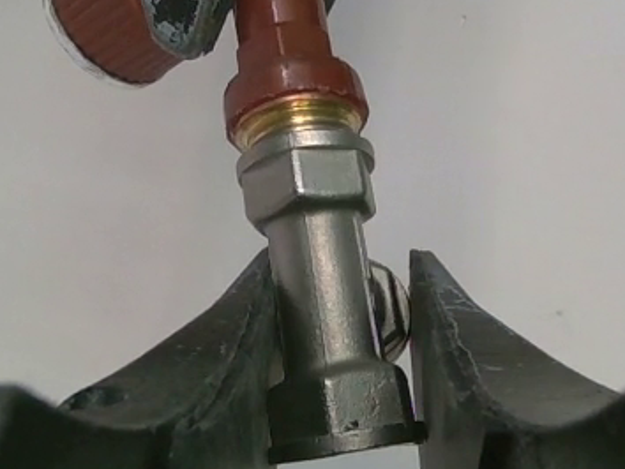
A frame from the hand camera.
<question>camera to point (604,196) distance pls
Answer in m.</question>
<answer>0.328 m</answer>
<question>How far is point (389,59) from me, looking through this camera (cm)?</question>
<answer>40.8 cm</answer>
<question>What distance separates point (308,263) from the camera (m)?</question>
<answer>0.118 m</answer>
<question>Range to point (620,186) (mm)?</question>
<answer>324 mm</answer>
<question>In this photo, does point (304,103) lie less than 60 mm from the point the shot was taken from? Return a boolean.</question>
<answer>False</answer>
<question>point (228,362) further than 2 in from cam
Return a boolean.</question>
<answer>True</answer>
